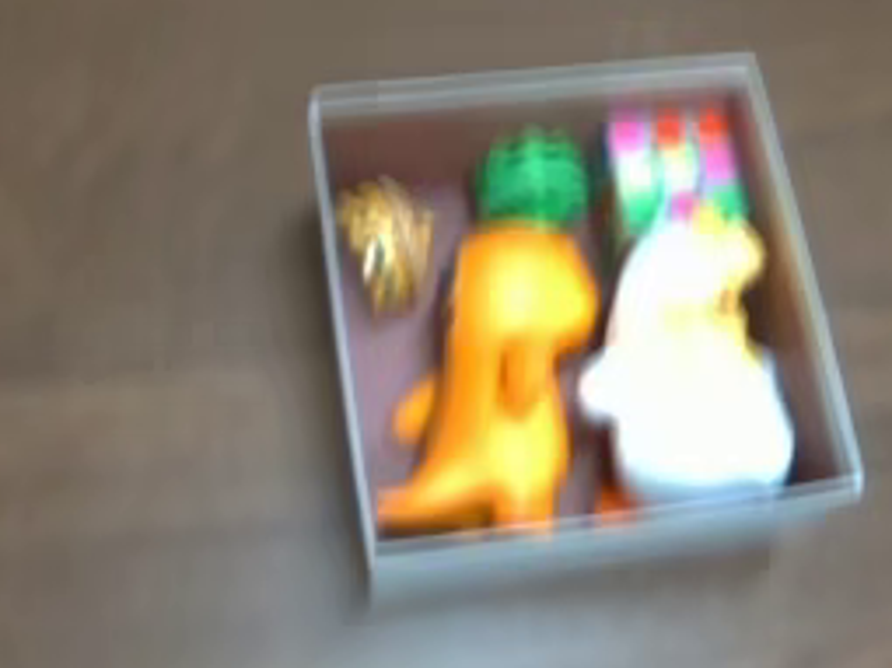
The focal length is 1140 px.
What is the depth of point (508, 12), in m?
0.586
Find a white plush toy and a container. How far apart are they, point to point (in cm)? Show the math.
White plush toy: at (680, 382), depth ≈ 45.3 cm
Container: at (407, 131), depth ≈ 48.4 cm
Offset in the image plane ≈ 15.5 cm
Depth offset = 48.4 - 45.3 = 3.1 cm
Distance = sqrt(offset in the image plane^2 + depth offset^2) = sqrt(15.5^2 + 3.1^2) = 15.8 cm
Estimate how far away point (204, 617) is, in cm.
48.0
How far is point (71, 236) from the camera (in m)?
0.525
